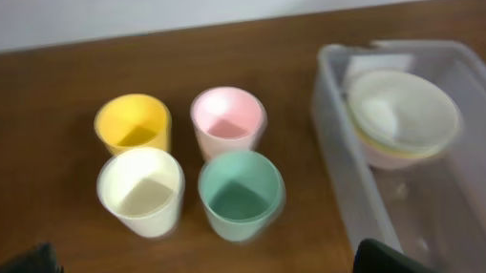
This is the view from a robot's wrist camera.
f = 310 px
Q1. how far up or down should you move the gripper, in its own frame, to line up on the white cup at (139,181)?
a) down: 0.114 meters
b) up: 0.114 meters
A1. a) down: 0.114 meters

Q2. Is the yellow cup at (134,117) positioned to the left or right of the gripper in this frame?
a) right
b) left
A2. b) left

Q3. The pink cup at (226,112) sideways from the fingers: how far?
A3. right: 0.019 meters

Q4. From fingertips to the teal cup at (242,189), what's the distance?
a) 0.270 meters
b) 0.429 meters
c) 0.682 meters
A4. a) 0.270 meters

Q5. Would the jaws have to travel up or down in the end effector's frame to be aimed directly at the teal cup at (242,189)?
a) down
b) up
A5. a) down

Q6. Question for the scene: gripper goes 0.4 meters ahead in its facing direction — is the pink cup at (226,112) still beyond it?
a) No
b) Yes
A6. a) No

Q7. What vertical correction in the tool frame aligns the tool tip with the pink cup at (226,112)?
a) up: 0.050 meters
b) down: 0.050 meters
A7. b) down: 0.050 meters

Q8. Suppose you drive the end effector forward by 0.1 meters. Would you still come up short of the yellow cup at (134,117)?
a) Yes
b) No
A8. a) Yes

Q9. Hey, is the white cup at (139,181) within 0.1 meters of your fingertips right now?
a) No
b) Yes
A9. a) No

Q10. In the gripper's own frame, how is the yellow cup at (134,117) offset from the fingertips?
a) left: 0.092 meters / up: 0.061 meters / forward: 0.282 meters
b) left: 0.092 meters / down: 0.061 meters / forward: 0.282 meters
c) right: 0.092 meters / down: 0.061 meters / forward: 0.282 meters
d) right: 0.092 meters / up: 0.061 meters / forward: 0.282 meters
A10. b) left: 0.092 meters / down: 0.061 meters / forward: 0.282 meters

